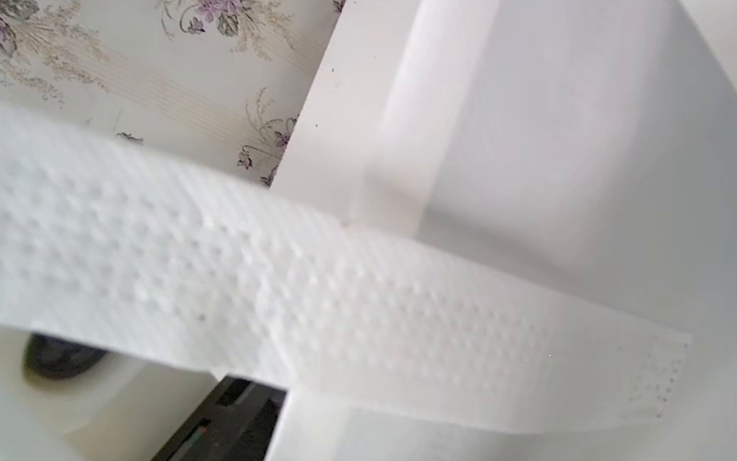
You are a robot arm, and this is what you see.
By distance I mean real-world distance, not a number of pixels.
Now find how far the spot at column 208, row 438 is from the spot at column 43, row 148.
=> About 11.0 cm.
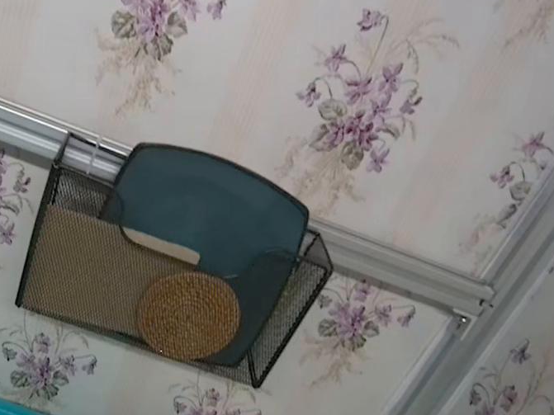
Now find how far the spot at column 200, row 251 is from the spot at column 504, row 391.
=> About 36.4 cm.
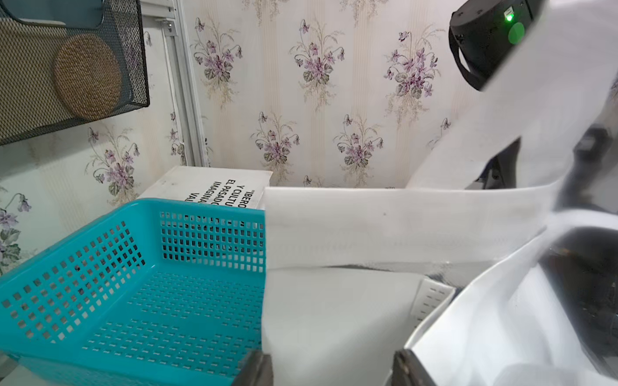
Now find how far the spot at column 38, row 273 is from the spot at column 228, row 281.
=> About 22.2 cm.
